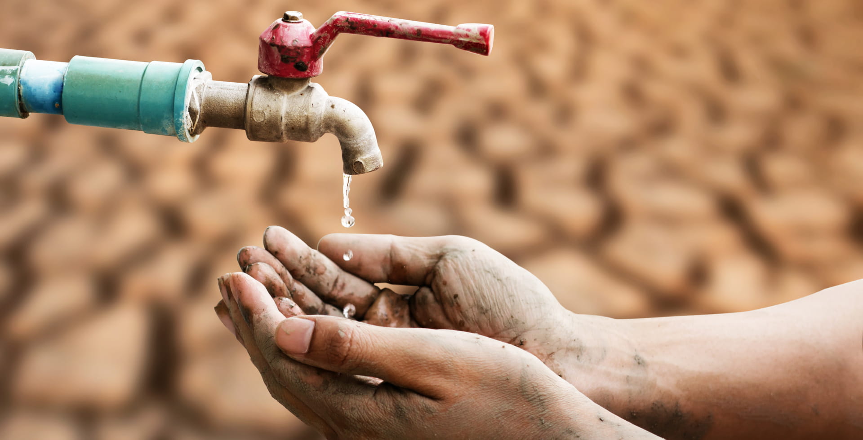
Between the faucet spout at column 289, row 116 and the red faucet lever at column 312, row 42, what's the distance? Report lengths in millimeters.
It's about 35 mm.

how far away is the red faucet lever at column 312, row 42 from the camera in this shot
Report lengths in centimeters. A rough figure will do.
48 cm, roughly.

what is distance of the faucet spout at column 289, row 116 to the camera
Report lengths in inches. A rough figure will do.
19 in from the camera.

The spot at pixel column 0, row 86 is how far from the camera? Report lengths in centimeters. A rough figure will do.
It's 47 cm away.

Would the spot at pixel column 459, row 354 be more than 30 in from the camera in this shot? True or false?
False.

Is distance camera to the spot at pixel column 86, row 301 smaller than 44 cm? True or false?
False.

